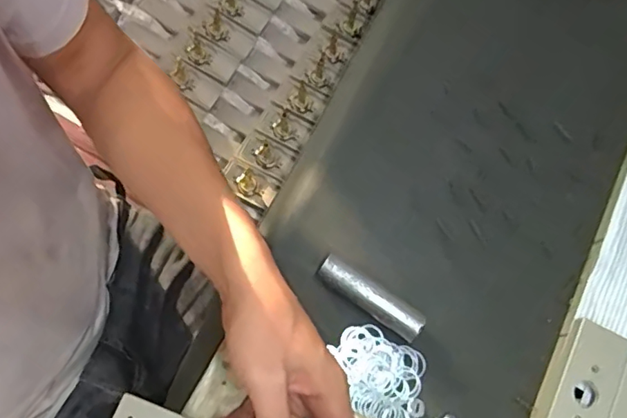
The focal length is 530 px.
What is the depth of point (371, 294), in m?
0.416
